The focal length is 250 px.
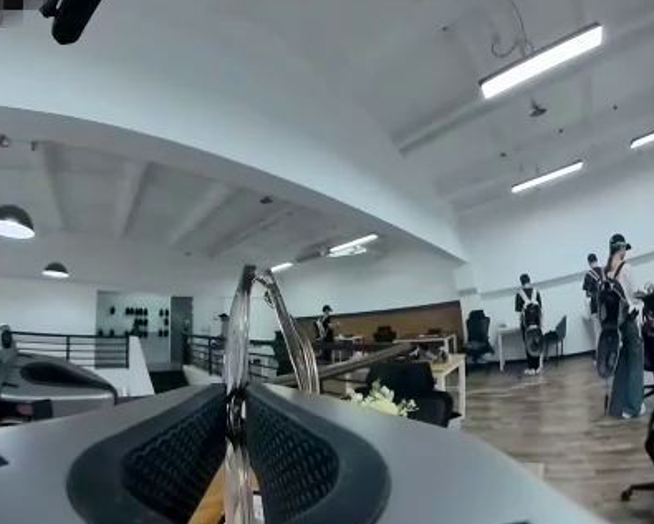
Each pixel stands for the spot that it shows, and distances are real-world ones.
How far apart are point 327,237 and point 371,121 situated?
12.286ft

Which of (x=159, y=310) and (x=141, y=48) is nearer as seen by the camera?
(x=141, y=48)

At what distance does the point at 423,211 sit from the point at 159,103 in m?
3.396

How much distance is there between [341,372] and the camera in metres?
1.626

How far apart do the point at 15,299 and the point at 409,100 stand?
8.288m

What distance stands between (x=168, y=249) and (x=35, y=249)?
138.65 inches

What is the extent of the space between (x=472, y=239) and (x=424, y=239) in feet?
9.373

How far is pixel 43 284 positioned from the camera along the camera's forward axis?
3.338m

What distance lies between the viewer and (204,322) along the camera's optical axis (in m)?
6.493

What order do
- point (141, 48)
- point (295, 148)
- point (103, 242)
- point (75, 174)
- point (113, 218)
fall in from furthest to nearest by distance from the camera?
1. point (103, 242)
2. point (113, 218)
3. point (75, 174)
4. point (295, 148)
5. point (141, 48)

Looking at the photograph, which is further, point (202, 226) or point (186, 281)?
point (186, 281)

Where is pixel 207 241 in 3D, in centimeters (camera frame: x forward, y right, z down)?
(613.0, -313.1, -56.1)

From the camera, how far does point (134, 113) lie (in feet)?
2.798

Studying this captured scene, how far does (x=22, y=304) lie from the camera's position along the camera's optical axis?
2.852m

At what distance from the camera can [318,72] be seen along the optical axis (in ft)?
7.749

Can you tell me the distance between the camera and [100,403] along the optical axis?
0.138 meters

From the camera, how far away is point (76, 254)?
4.065m

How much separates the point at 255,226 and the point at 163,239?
8.935 feet

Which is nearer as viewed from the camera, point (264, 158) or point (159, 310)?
point (264, 158)

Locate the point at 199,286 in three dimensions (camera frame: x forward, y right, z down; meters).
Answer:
(6.589, -3.639, 0.727)

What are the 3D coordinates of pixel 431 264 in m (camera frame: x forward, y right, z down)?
(6.028, 2.440, 0.060)

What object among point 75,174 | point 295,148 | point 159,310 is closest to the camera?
point 295,148

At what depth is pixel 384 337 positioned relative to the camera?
5.784 meters
